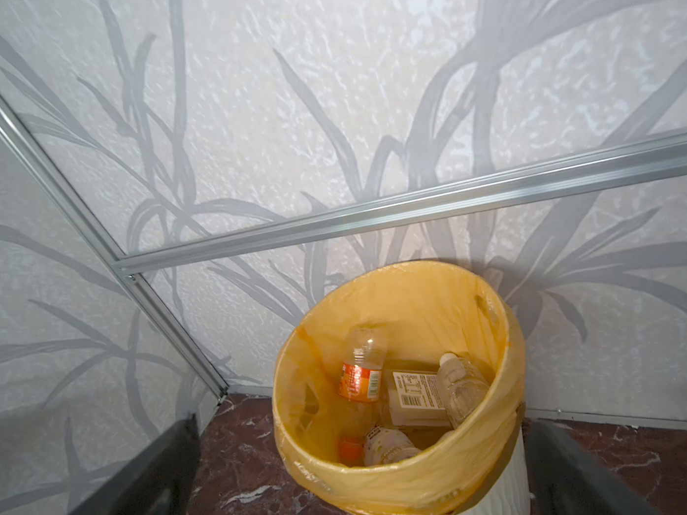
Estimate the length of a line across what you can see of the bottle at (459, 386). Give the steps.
Actual size ≈ 6.3 cm
Edge pixels: (440, 395), (482, 376)
Apparent size = √((482 − 440)² + (395 − 376)²) = 46 px
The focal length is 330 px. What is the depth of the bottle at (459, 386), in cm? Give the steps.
Distance from the camera = focal length × actual size ÷ apparent size = 330 × 6.3 ÷ 46 = 45.2 cm
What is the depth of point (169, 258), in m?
0.62
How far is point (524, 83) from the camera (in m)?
0.33
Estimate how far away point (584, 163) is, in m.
0.32
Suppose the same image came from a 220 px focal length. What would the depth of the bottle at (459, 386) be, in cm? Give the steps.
Distance from the camera = focal length × actual size ÷ apparent size = 220 × 6.3 ÷ 46 = 30.1 cm
